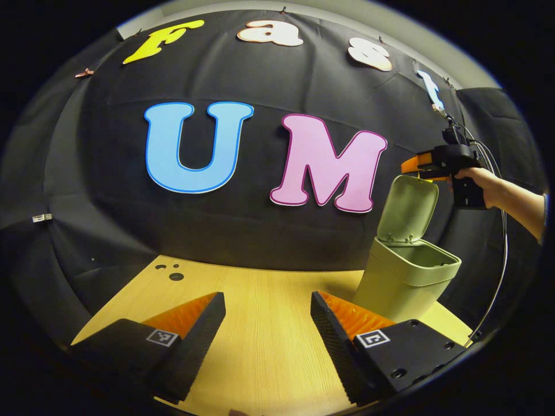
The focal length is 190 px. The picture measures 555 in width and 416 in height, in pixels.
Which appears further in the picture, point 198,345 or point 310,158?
point 310,158

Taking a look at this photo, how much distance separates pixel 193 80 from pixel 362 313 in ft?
2.10

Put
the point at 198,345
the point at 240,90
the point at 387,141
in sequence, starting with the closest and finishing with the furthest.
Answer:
1. the point at 198,345
2. the point at 240,90
3. the point at 387,141

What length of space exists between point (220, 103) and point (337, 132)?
351 mm

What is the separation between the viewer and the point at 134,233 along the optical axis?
0.52m

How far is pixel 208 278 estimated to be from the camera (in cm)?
56.7

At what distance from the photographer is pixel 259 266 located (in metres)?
0.66

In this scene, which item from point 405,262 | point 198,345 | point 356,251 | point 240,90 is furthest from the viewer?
point 356,251

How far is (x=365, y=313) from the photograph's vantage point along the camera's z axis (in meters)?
0.10

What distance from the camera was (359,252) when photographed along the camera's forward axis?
667 mm

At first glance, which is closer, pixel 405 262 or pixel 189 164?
pixel 405 262

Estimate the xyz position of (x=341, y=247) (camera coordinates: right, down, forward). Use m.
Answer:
(0.251, 0.171, 0.679)

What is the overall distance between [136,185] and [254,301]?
0.54m

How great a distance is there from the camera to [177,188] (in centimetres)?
47.0

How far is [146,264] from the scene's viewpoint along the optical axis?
0.59m

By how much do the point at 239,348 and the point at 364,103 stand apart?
860mm

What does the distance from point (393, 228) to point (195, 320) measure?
50.4 cm

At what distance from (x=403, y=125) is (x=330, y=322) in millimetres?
772

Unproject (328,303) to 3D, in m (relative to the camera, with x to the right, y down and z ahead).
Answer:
(0.038, 0.078, 0.115)

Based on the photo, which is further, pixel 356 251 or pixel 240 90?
pixel 356 251

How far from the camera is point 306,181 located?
54.6 cm

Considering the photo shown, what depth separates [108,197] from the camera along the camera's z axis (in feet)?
1.40

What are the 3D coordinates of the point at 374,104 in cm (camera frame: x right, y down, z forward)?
(34.1, -40.6, 47.8)
